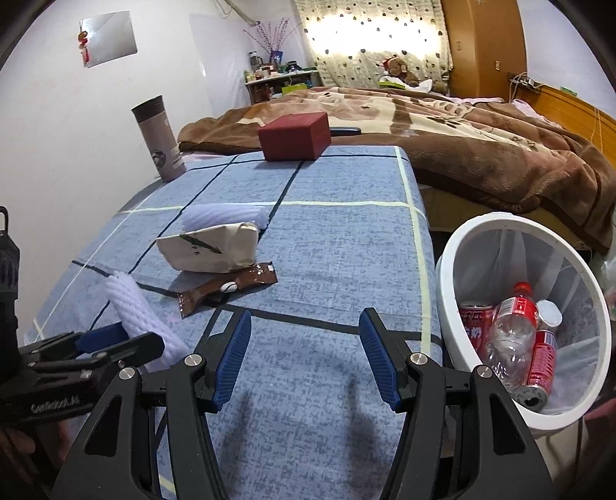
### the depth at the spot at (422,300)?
157 millimetres

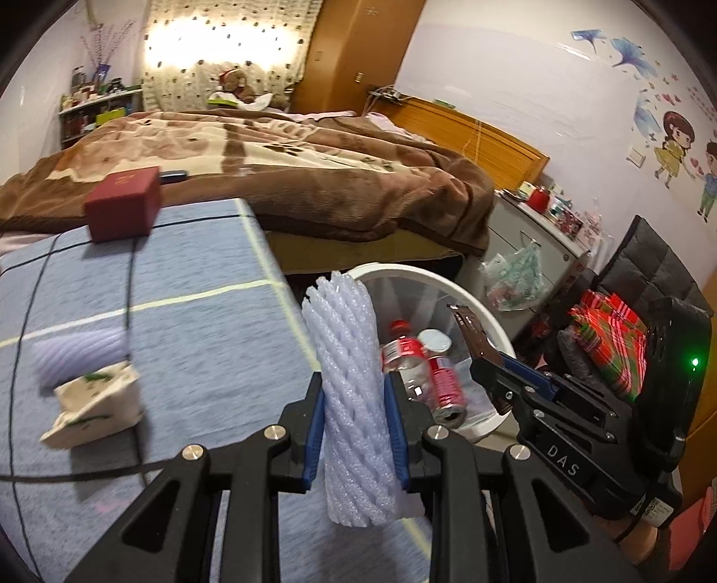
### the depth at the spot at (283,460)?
68 millimetres

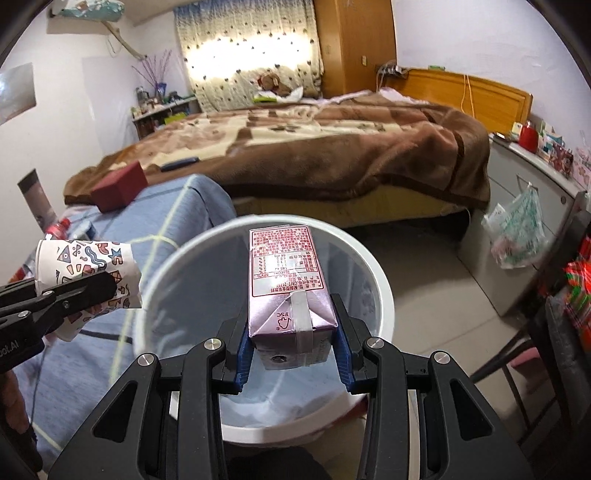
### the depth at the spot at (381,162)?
578 millimetres

